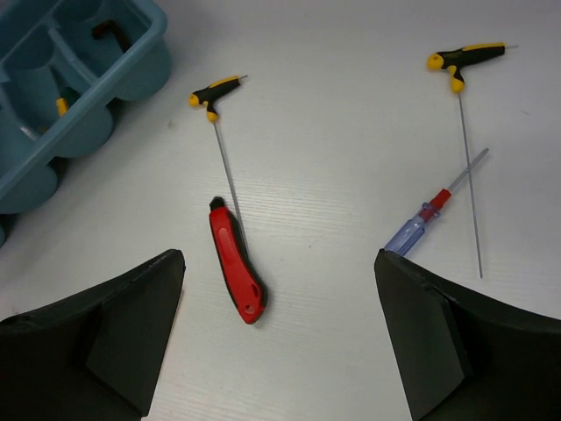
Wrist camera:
(1) what's the forward distance to the red utility knife at column 237, row 263 from the fingertips along the gripper's axis
Roughly is fine.
Solution: The remaining forward travel before the fingers are even with the red utility knife at column 237, row 263 is 5in.
(2) Find: distance between gripper tips and the blue screwdriver at column 419, row 219. Roughly is fine.
Solution: The blue screwdriver at column 419, row 219 lies roughly 10in from the fingertips.
(3) need to line the fingers up with the red utility knife at column 237, row 263, which way, left or right?
Solution: In the photo, the red utility knife at column 237, row 263 is found to the left of the gripper.
